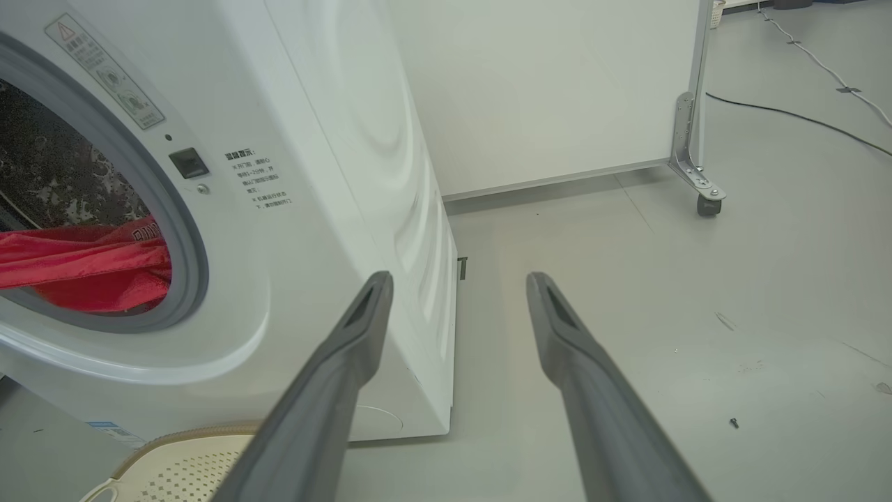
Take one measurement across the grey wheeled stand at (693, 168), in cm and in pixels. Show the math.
Real size ≈ 24.3 cm
Edge pixels: (675, 111), (709, 216)
Size in pixels = sqrt((709 - 675)^2 + (216 - 111)^2) = 110 px
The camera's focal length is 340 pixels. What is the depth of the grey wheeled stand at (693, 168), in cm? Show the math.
Distance = focal length * real size / size in pixels = 340 * 24.3 / 110 = 75.1 cm
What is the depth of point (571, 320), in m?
0.09
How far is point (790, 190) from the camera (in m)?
0.73
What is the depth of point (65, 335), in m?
0.38
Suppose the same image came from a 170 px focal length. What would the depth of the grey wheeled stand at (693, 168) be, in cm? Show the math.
Distance = focal length * real size / size in pixels = 170 * 24.3 / 110 = 37.6 cm
